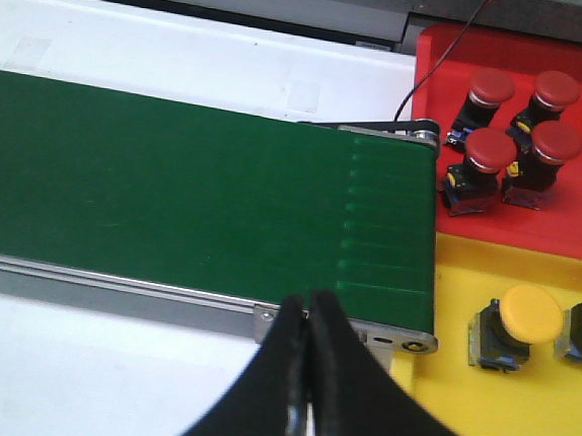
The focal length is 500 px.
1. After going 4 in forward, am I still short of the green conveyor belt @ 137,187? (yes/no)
Yes.
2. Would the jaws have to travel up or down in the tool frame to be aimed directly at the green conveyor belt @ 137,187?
It's down.
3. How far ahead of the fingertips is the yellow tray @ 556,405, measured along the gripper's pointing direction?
About 17.7 cm.
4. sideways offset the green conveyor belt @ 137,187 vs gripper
From here, 11.8 cm to the left.
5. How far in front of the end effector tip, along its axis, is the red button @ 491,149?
Around 26.2 cm to go.
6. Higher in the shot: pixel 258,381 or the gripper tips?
In the shot, the gripper tips appear higher than pixel 258,381.
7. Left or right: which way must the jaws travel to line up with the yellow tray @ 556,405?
Easy: right.
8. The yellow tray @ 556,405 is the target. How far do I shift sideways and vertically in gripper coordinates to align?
It's 16.8 cm to the right and 18.4 cm down in the gripper's frame.
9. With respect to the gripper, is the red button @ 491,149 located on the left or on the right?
right
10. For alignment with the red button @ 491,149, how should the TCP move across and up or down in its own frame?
The sideways and vertical offset from the gripper's axis to the red button @ 491,149 is 13.3 cm to the right and 2.7 cm down.
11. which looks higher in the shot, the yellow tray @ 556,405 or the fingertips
In the shot, the fingertips appear higher than the yellow tray @ 556,405.
